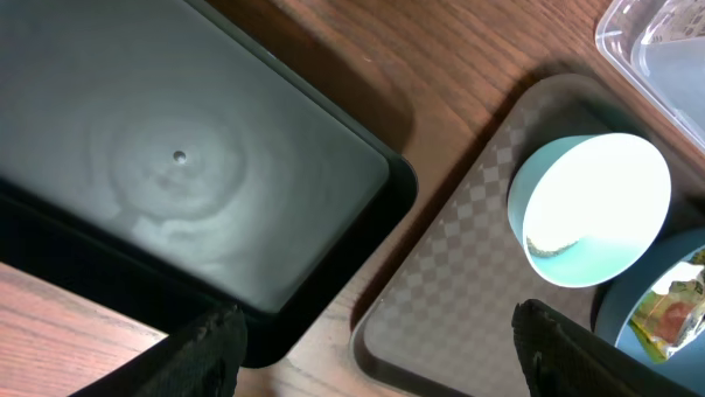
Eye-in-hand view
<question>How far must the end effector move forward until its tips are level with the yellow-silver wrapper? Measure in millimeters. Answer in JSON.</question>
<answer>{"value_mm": 174}</answer>
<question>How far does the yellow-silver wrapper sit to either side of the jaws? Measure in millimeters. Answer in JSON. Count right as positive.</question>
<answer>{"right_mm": 259}</answer>
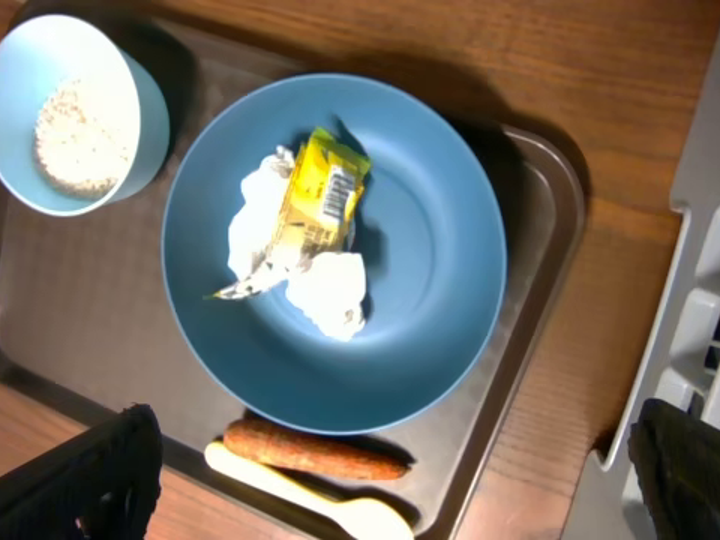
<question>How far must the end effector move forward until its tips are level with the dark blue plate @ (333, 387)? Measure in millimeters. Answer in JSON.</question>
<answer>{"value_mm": 179}</answer>
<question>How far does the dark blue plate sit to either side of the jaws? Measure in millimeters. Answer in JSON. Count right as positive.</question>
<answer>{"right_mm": -35}</answer>
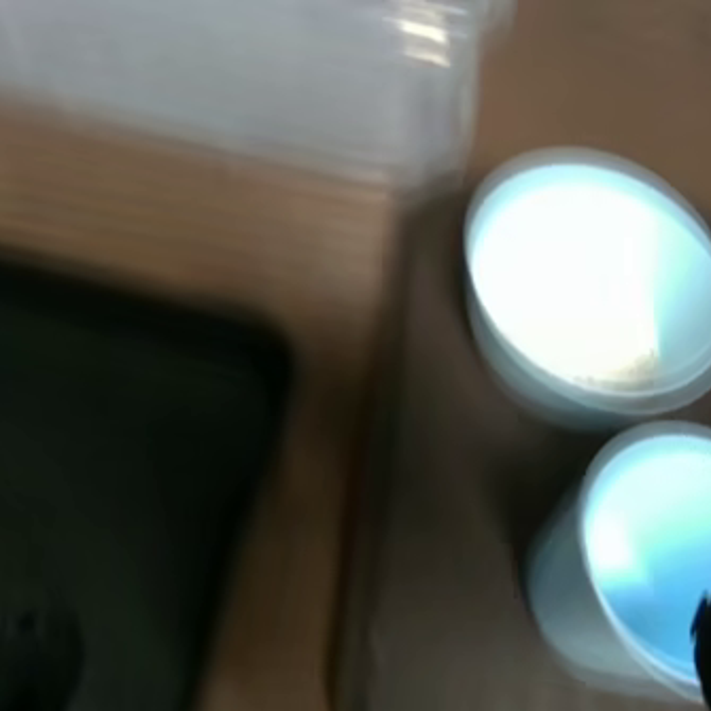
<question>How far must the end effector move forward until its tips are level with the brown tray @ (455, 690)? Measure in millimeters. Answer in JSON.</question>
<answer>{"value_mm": 110}</answer>
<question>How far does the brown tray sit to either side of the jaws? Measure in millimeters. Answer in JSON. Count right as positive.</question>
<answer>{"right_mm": 26}</answer>
